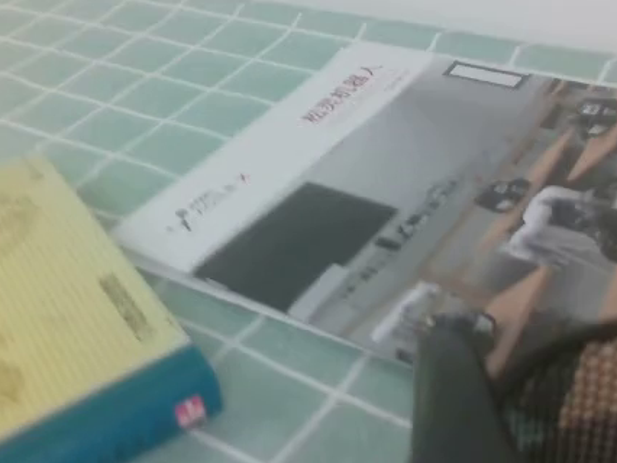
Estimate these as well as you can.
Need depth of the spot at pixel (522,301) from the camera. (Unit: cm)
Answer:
33.9 cm
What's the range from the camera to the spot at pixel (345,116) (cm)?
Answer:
48.2 cm
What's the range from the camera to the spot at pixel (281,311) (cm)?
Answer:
36.3 cm
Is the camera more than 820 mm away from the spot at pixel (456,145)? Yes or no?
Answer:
no
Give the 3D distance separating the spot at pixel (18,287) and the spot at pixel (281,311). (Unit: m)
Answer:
0.110 m
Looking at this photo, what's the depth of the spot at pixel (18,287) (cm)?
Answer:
35.7 cm
